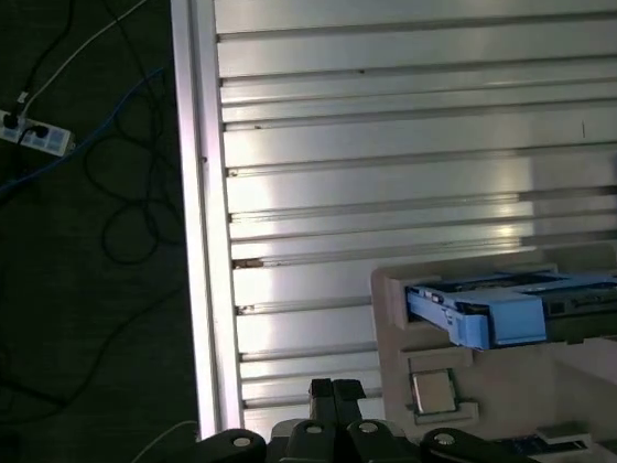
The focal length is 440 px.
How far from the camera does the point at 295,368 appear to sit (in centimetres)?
37.6

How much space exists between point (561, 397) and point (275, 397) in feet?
0.804

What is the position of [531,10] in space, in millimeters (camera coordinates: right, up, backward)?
(204, 202, -397)

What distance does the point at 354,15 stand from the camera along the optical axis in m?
0.392

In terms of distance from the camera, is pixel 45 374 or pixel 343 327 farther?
pixel 45 374

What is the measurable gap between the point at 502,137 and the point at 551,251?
0.360 feet

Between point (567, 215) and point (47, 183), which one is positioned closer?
point (567, 215)

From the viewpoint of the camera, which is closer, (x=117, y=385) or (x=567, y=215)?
(x=567, y=215)

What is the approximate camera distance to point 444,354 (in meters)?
0.363

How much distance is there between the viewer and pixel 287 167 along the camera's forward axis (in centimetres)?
38.5

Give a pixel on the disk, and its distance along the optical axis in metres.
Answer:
[516,310], 0.221 metres

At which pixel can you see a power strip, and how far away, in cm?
(30, 137), 118.0 cm

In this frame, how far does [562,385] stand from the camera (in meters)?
0.375

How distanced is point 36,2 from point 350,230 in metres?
1.322

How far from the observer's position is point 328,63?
38.9 centimetres

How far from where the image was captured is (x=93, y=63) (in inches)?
47.55

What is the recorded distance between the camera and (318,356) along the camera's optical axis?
0.377 m

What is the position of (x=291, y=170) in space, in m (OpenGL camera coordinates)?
(-0.015, 0.054, -0.385)

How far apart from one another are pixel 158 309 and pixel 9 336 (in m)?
0.406
